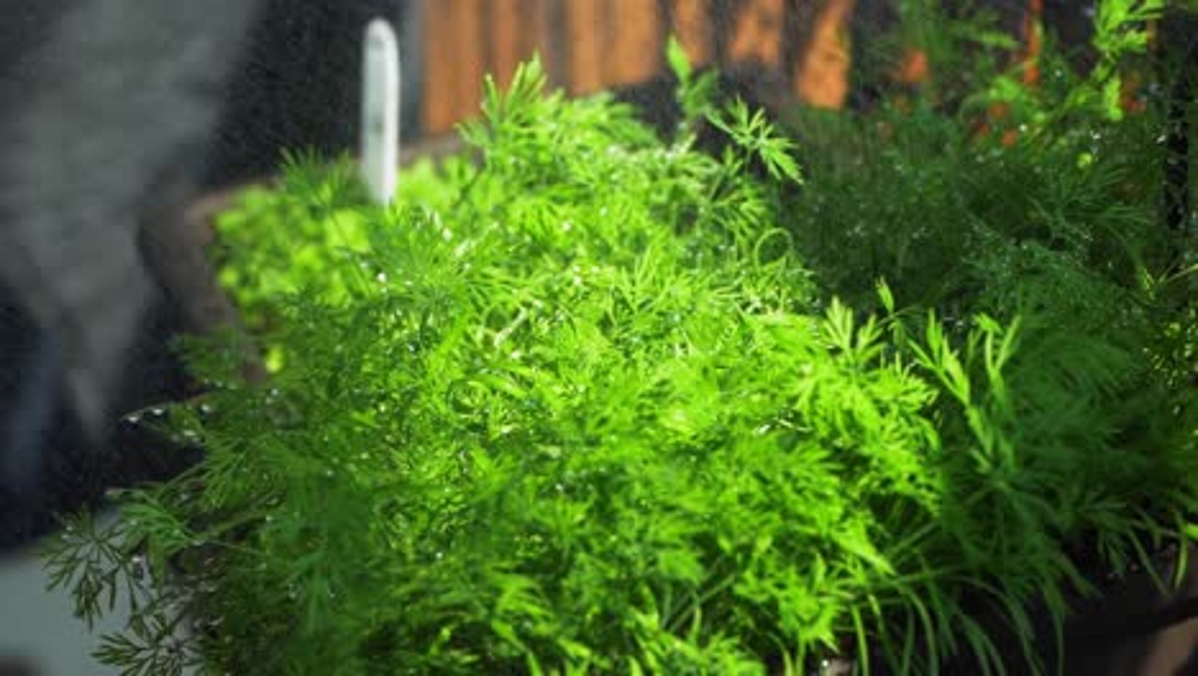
Operator: how far is it the point at (574,487) to the plastic plant marker stake at pixel (380,111)
Use m. Leave out the unit.
Robot: 0.369
Operator: how far away is the plastic plant marker stake at pixel (380,111) from the camera in this shot
Use m. Leave out the unit.
Robot: 1.207
Operator: Estimate, in the real 3D scene, the distance from the point at (21,562) to the point at (856,434). Use m. Leave out the unit.
Robot: 0.391
Operator: Give me the range from the camera to the point at (21,562). Use m. Leave out the unit.
Robot: 1.119
Operator: Compare the depth of the point at (157,341) and the point at (574,487). Which is farther?
Robot: point at (157,341)
